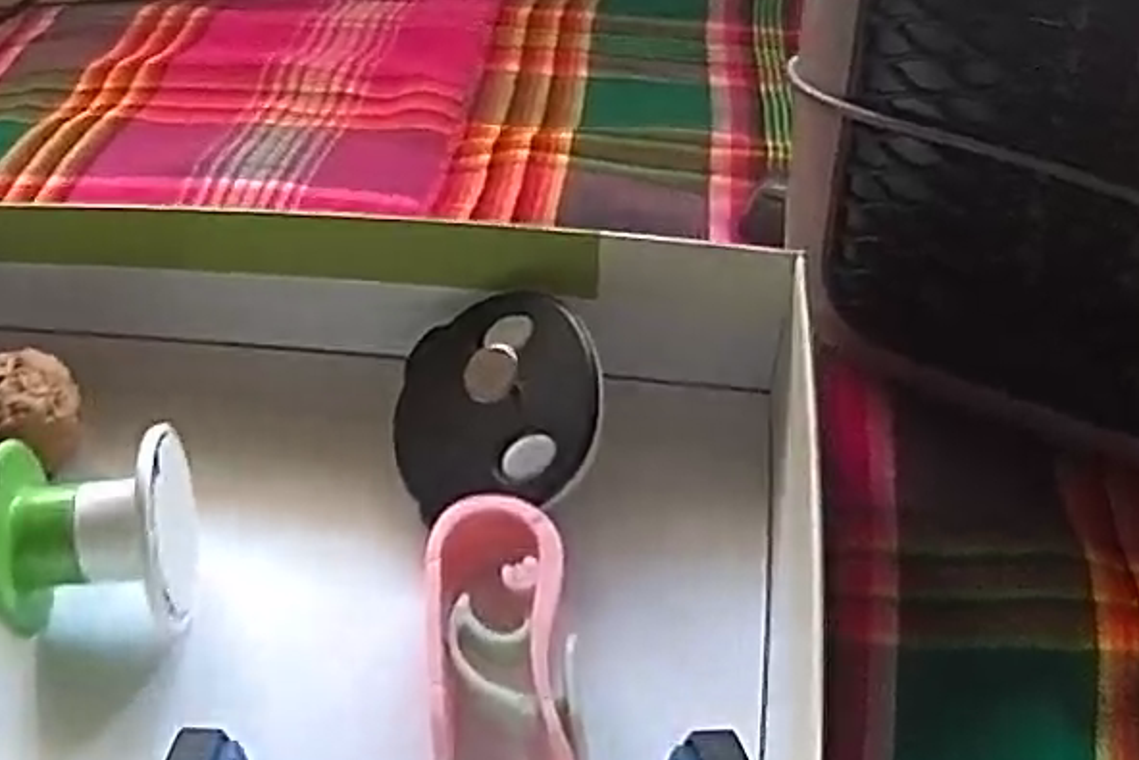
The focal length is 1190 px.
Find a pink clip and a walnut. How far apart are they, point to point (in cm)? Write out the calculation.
Pink clip: at (491, 566), depth ≈ 18.9 cm
Walnut: at (22, 393), depth ≈ 20.8 cm
Difference across the image ≈ 9.0 cm
Depth difference = 20.8 - 18.9 = 1.9 cm
Total distance = sqrt(difference across the image^2 + depth difference^2) = sqrt(9.0^2 + 1.9^2) = 9.2 cm
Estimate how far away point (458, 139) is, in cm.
30.5
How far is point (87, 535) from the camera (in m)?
0.181
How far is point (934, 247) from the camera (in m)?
0.196
